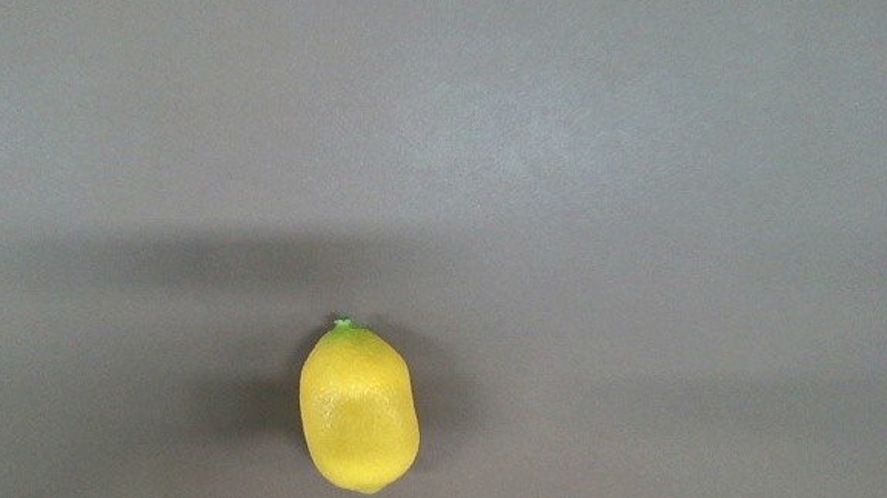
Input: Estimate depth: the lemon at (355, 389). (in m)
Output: 0.293
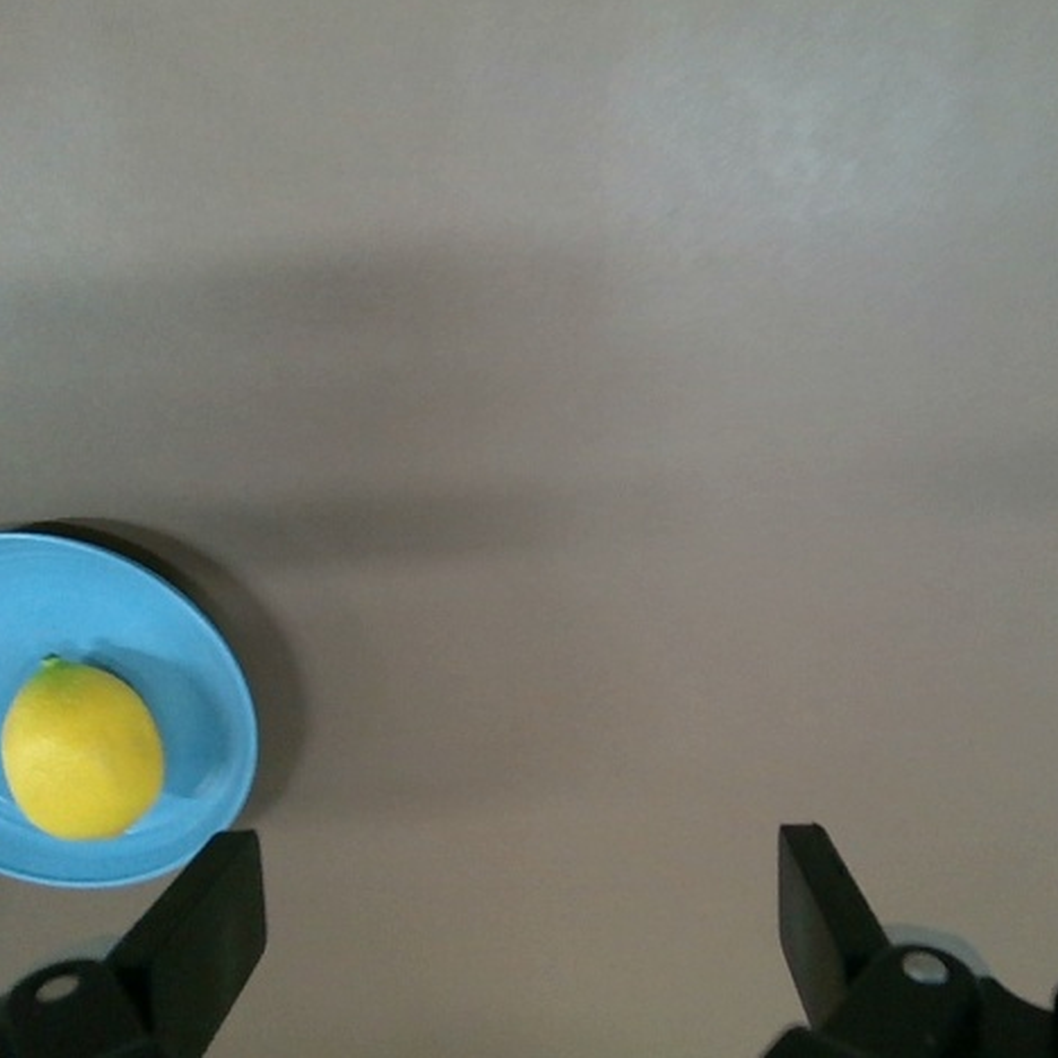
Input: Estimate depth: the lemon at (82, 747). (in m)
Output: 0.395
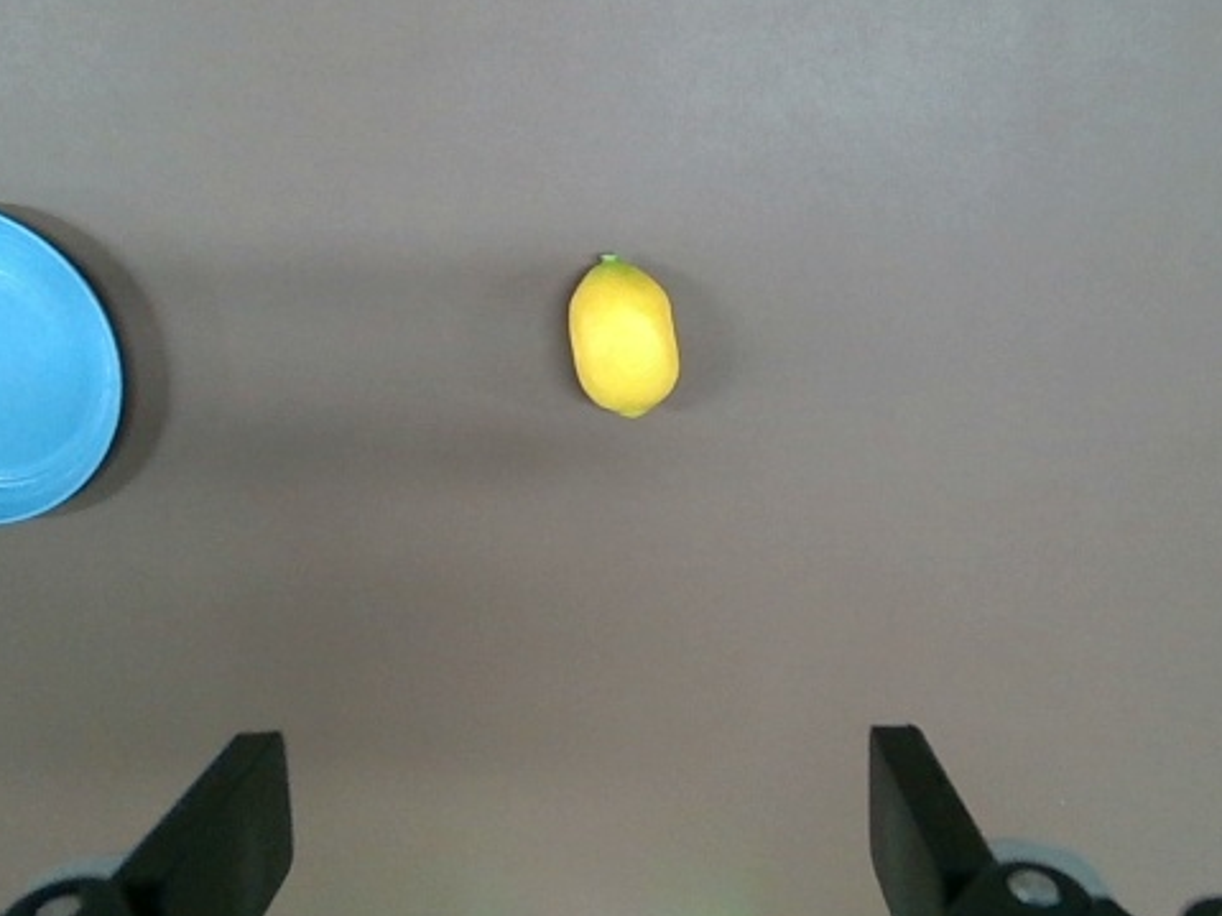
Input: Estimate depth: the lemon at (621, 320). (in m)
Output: 0.542
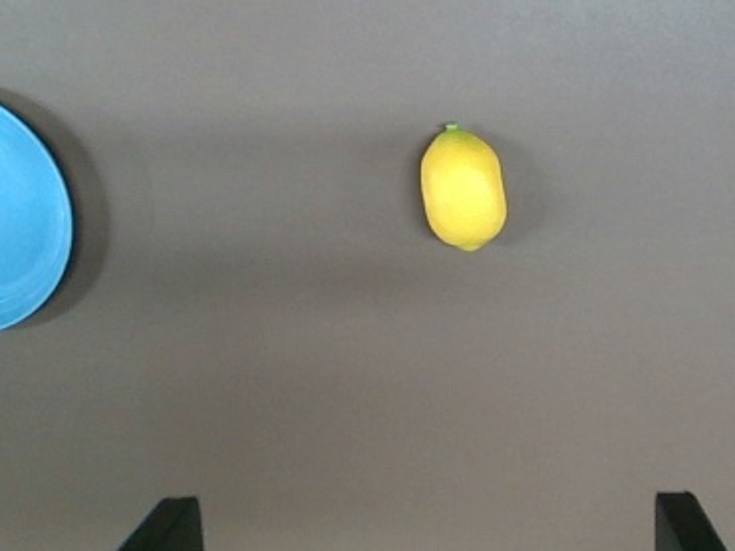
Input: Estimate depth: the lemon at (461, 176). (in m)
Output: 0.542
